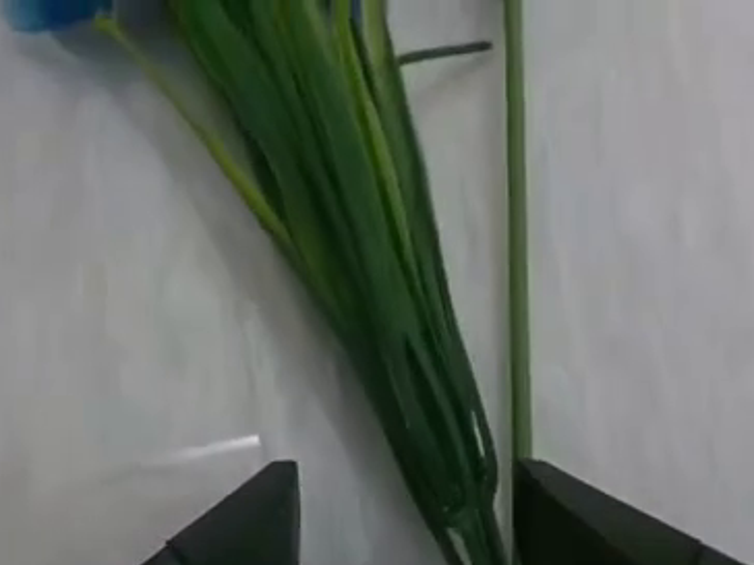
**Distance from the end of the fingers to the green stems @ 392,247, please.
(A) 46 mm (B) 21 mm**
(A) 46 mm

